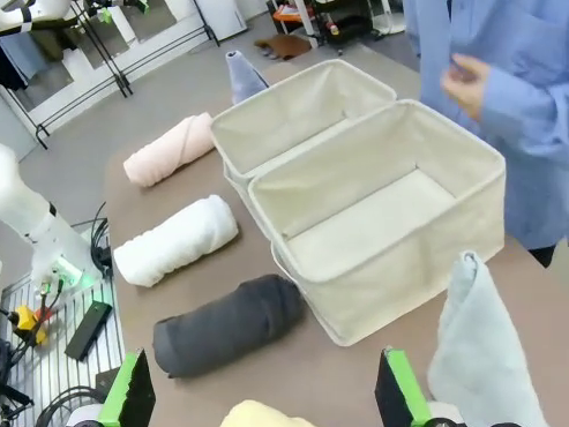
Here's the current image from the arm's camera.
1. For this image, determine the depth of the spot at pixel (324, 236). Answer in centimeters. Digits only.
65.1
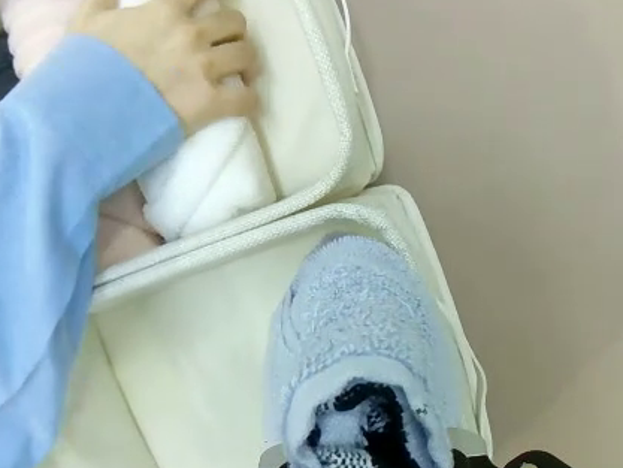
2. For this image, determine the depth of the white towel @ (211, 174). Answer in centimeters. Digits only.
30.2
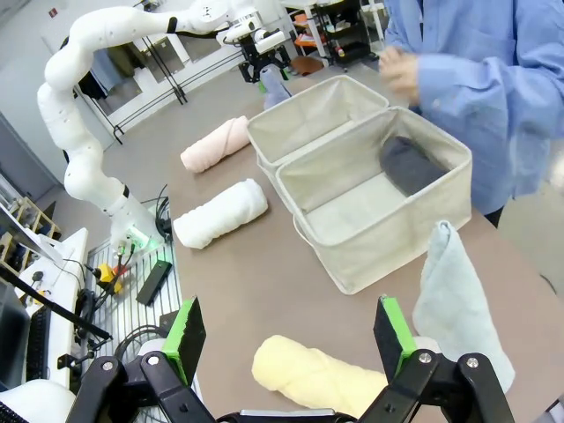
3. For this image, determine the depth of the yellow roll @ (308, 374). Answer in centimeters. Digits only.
38.4
